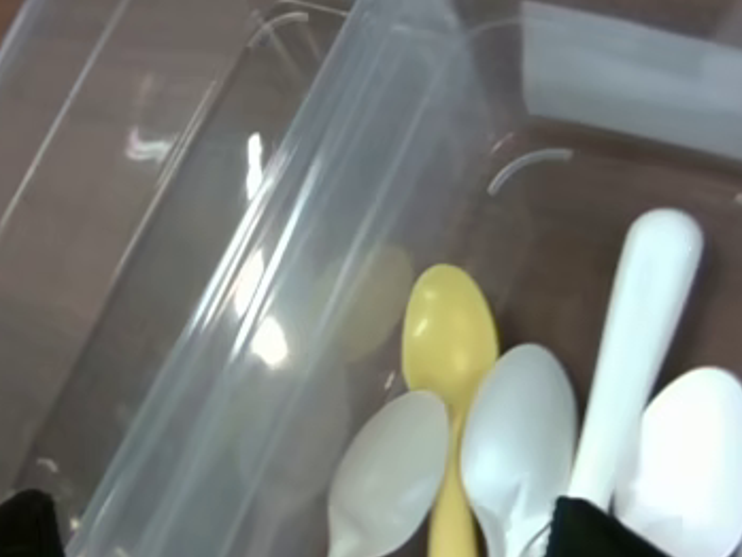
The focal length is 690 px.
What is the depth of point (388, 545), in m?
0.23
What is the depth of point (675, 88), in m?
0.20
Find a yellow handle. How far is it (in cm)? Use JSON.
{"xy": [451, 553], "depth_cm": 22.3}
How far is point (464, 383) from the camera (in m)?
0.23
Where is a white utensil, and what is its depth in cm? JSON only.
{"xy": [390, 468], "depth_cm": 24.2}
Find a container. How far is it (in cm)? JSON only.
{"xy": [226, 22], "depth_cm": 30.9}
